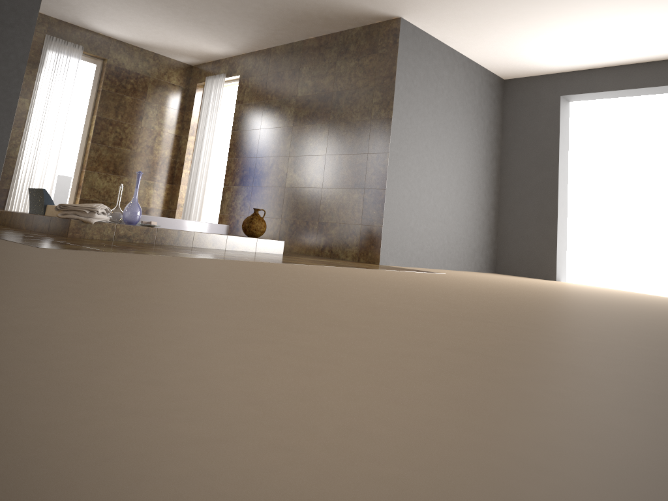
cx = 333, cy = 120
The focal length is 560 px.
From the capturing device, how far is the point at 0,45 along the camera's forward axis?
10.0ft

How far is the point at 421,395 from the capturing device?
0.65m

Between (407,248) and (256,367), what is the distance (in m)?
5.11

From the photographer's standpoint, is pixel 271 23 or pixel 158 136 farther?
pixel 158 136

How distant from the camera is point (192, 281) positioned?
1711 mm

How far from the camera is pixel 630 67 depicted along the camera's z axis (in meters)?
6.43

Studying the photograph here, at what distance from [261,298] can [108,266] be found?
737mm

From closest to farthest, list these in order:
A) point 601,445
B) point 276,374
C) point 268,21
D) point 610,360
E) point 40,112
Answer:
1. point 601,445
2. point 276,374
3. point 610,360
4. point 268,21
5. point 40,112

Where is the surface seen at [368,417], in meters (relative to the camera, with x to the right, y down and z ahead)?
(0.03, 0.29, 0.54)

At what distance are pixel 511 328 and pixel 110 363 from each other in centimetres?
106

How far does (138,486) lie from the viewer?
0.35 meters

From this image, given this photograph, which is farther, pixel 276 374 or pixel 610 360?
pixel 610 360

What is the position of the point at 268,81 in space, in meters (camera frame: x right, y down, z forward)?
(-0.82, -0.50, 7.09)

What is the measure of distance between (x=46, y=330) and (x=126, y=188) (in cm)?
718

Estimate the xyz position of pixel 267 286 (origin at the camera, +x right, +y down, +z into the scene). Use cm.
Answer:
(-21, 53, 181)

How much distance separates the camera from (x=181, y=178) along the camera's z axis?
26.0 feet

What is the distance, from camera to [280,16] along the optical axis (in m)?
6.17

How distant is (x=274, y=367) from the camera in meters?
0.71

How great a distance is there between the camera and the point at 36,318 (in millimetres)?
862

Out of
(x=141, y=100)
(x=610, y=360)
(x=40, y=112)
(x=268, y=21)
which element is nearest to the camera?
(x=610, y=360)

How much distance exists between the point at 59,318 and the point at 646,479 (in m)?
0.80

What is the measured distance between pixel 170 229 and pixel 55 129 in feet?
10.9
